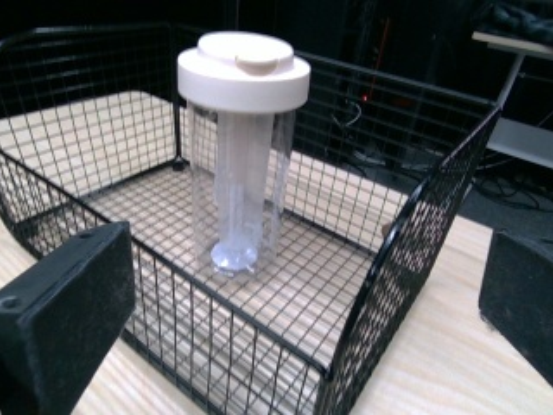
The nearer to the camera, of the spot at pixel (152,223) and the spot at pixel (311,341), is the spot at pixel (311,341).
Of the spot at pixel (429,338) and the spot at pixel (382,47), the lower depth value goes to the spot at pixel (429,338).
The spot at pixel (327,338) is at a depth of 28.4 cm.
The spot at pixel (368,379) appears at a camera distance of 25.7 cm.
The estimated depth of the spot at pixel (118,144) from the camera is 50.4 cm.
